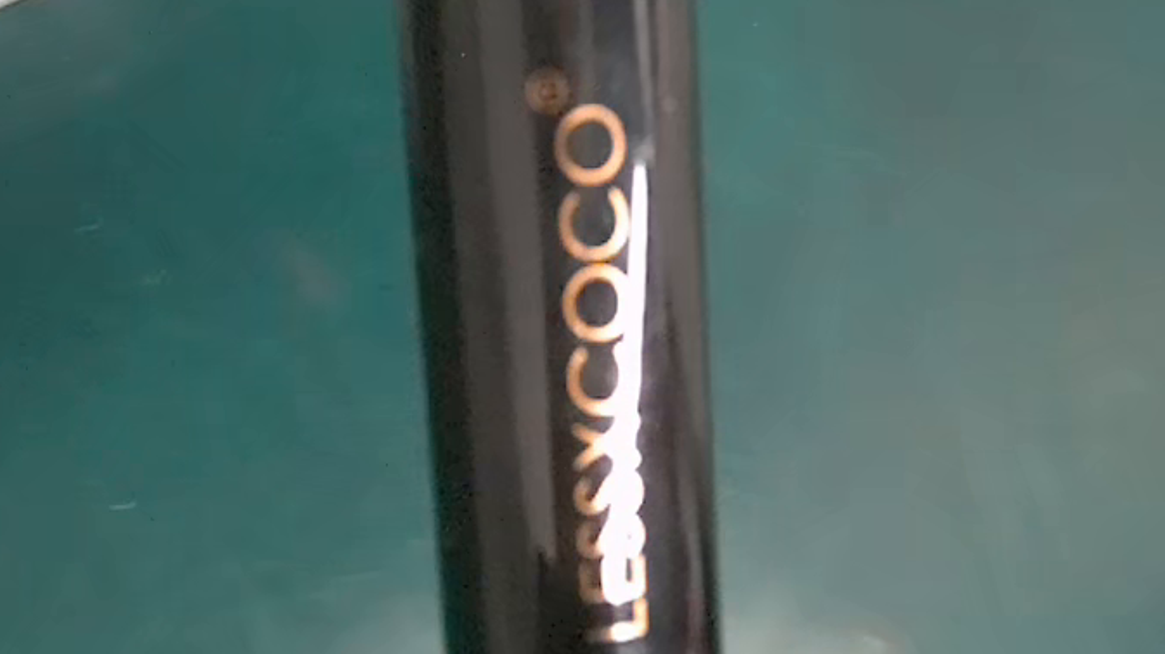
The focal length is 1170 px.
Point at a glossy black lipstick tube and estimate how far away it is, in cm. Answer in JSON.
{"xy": [542, 30], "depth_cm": 7.3}
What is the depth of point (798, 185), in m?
0.333
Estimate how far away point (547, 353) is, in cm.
7.6
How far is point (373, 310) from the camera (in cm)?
27.7
